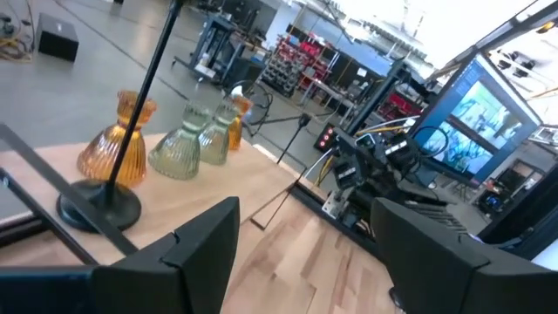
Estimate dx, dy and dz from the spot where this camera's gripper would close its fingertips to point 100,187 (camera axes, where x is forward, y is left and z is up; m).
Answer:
(0.151, 0.178, -0.007)

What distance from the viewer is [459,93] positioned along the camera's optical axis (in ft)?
3.763

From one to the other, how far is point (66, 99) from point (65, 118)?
7.98 inches

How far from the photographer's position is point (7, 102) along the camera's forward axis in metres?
1.504

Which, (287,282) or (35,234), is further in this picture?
(287,282)

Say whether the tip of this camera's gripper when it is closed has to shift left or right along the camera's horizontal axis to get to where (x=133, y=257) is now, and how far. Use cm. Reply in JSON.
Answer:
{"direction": "left", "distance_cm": 4.3}

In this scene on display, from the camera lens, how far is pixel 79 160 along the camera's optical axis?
31.4cm

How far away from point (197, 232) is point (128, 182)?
0.275m

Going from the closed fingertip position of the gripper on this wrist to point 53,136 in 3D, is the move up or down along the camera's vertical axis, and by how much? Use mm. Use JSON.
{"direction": "up", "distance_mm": 142}

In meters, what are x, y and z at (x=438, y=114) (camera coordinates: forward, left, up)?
(1.167, -0.652, 0.187)

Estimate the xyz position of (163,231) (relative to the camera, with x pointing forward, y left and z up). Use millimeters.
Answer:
(283, 119, -73)

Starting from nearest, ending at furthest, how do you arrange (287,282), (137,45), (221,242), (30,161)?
(221,242) < (30,161) < (287,282) < (137,45)

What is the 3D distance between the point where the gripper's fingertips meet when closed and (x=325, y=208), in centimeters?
78.0

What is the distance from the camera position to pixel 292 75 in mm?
4168

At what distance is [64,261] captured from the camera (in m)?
0.335

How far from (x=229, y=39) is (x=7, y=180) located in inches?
141.12

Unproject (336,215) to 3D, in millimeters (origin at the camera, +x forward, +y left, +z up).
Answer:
(852, -165, -170)

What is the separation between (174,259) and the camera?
0.061 metres

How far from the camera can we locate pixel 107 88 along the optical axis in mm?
2082

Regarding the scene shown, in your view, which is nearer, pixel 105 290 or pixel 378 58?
pixel 105 290

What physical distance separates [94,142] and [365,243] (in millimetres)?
708

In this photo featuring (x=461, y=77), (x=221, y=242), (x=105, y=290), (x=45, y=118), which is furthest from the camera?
(x=45, y=118)

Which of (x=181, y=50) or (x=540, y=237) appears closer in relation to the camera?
(x=540, y=237)

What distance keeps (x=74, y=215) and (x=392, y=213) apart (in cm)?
25.5

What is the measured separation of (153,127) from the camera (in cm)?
200.8

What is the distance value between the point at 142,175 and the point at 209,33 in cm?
352.2

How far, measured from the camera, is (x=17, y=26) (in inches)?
82.31
